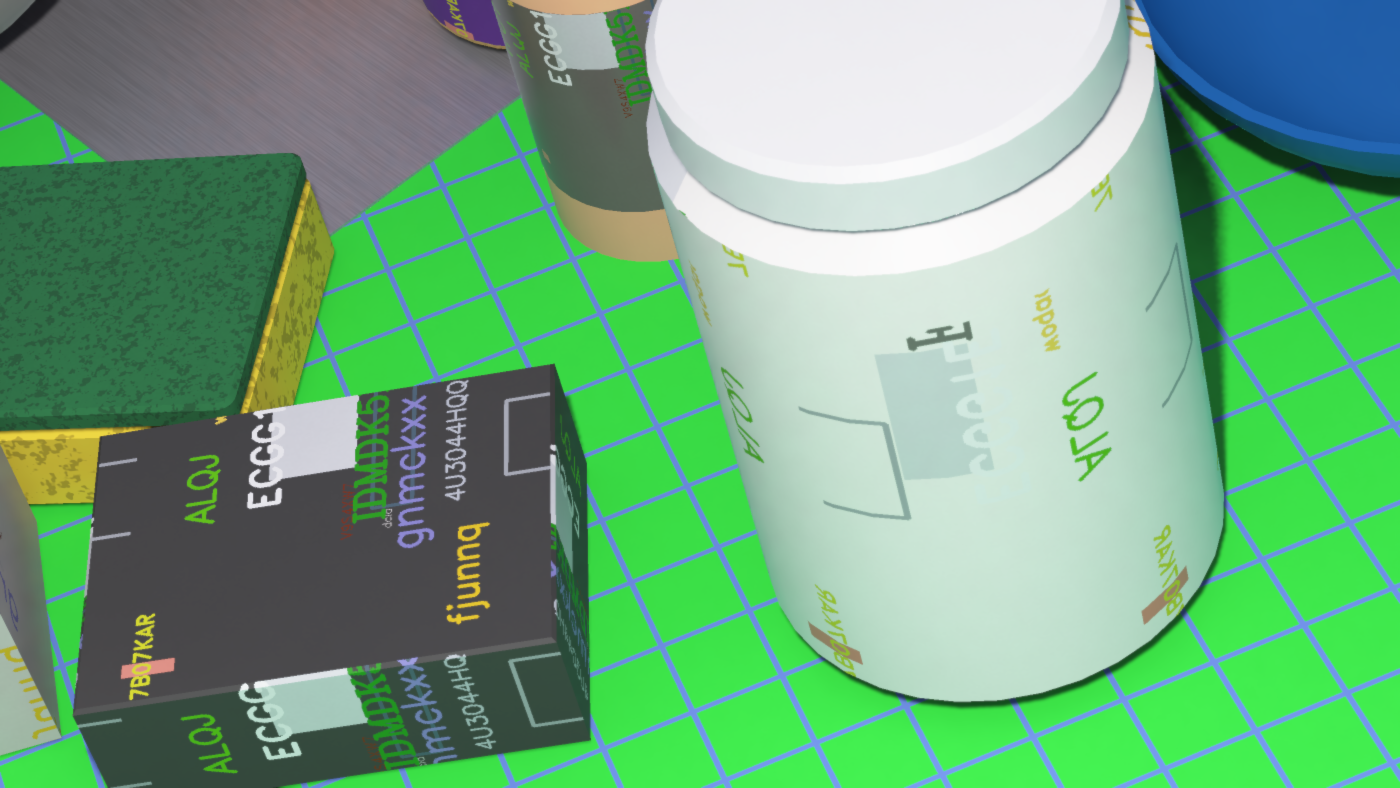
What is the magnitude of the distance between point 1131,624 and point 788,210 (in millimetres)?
125

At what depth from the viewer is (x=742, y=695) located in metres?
0.788

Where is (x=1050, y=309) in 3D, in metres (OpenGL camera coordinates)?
(0.059, 0.014, -0.700)

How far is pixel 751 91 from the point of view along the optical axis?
69.3 cm

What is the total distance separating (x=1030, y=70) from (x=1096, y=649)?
13.0cm

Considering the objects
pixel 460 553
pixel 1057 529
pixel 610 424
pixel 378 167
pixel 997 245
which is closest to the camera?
pixel 997 245

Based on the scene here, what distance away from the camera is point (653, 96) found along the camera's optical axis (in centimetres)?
72.6

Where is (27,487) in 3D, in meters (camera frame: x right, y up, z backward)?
(-0.139, -0.019, -0.854)

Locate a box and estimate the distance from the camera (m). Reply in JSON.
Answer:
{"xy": [338, 587], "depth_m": 0.785}

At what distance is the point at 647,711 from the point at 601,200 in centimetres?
12.6

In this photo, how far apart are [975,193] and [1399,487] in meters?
0.151

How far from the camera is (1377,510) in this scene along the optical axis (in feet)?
2.586

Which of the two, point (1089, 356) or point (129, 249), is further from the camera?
point (129, 249)

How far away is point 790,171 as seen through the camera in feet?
2.230

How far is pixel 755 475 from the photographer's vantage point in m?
0.754

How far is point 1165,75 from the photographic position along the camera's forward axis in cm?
88.2

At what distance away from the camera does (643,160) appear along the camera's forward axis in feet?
2.794

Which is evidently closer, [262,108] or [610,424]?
[610,424]
